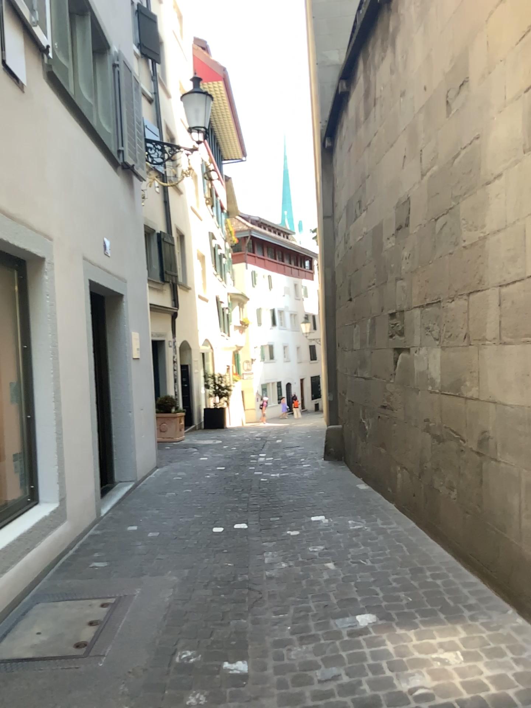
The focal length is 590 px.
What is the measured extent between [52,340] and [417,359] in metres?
2.62

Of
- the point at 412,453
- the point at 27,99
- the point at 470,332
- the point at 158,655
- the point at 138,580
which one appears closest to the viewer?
the point at 158,655

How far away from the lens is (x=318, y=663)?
2.52 metres

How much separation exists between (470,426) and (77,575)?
2.55m

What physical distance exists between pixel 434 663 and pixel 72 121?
4705 millimetres

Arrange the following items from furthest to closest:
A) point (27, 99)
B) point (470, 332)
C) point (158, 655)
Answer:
1. point (27, 99)
2. point (470, 332)
3. point (158, 655)

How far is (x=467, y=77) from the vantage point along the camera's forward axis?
3.32m

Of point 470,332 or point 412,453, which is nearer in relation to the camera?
point 470,332

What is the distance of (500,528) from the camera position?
2943 millimetres

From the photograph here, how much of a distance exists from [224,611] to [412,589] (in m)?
1.02

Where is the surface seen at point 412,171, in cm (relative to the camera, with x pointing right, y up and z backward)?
(108, 134, -437)

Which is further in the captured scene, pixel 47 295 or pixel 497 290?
pixel 47 295

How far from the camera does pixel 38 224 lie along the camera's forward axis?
387 centimetres

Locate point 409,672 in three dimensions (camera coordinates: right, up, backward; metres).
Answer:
(0.58, -1.30, -2.38)

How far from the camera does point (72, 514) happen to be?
424 cm

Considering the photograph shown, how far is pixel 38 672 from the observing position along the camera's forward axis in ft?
8.40

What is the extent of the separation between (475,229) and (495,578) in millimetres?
1841

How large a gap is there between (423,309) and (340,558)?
1.79 m

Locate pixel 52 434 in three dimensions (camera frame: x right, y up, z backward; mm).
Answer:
(-1477, -568, -4066)

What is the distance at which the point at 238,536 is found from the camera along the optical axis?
443 cm

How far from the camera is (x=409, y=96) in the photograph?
445 cm

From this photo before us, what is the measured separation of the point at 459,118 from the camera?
11.3ft

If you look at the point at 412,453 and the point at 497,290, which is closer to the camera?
the point at 497,290
